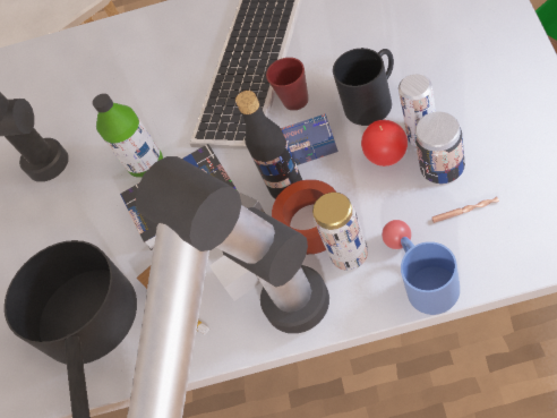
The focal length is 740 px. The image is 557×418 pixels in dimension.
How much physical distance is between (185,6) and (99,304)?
676 millimetres

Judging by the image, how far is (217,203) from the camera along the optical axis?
2.630ft

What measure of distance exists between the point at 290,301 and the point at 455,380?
0.738 metres

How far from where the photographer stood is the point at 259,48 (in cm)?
143.6

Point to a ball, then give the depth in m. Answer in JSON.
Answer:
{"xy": [395, 233], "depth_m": 1.115}

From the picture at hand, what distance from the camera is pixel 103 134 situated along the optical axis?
49.92 inches

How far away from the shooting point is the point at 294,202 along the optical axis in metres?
1.215

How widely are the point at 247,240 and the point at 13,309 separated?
0.474 meters

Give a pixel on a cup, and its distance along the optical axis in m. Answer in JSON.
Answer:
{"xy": [286, 75], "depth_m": 1.347}

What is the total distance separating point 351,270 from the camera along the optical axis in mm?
1152

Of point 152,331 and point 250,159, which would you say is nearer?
point 152,331

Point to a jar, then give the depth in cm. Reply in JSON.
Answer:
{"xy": [439, 147], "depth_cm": 110.7}

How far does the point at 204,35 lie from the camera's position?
1519 millimetres

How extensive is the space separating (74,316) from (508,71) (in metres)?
0.839

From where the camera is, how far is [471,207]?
1.145m

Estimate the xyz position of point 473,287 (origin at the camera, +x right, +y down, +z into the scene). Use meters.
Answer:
(0.289, 0.116, 1.083)

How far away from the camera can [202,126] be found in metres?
1.367

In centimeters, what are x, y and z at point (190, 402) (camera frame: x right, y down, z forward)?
(-20.5, 45.7, 180.1)
